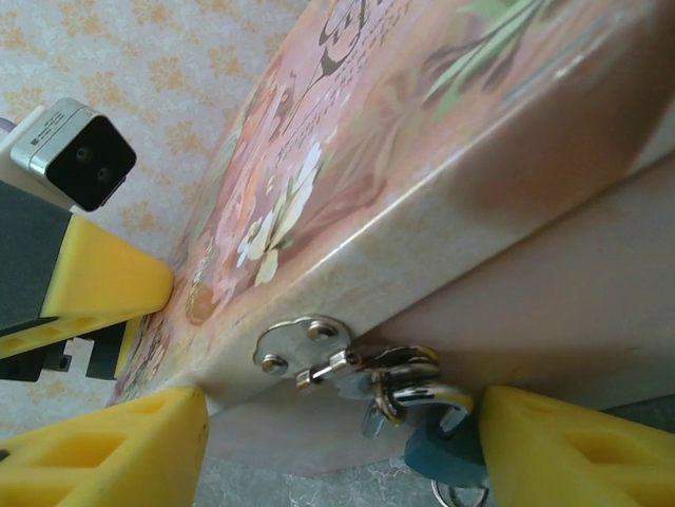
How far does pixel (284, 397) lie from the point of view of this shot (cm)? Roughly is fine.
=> 10 cm
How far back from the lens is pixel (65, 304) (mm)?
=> 125 mm
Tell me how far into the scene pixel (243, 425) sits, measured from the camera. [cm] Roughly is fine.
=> 11 cm
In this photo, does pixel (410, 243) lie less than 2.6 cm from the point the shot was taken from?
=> no
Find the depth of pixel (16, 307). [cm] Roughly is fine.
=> 12 cm
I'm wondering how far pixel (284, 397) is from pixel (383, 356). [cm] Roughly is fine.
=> 3 cm
